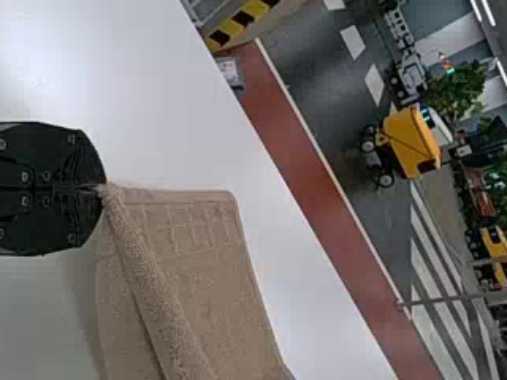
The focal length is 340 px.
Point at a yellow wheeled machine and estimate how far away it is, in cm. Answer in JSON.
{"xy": [401, 149], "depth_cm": 399.2}
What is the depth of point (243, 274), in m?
0.41
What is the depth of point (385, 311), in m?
3.15
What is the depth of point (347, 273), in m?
2.80
